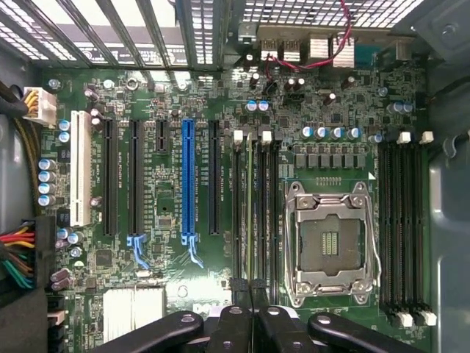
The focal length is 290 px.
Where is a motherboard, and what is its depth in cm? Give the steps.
Location: (194, 182)
Opposite edges: (43, 212), (426, 206)
Apparent size = √((426 - 43)² + (212 - 206)²) = 383 px
Actual size ≈ 31.7 cm
Depth = focal length × actual size / apparent size = 290 × 31.7 / 383 = 24.0 cm
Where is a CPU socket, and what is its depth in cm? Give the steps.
Location: (330, 249)
Opposite edges: (329, 194), (333, 294)
Apparent size = √((333 - 329)² + (294 - 194)²) = 100 px
Actual size ≈ 8.3 cm
Depth = focal length × actual size / apparent size = 290 × 8.3 / 100 = 24.1 cm
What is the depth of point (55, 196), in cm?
22.5
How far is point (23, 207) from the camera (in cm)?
21.4
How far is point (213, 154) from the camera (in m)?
0.232
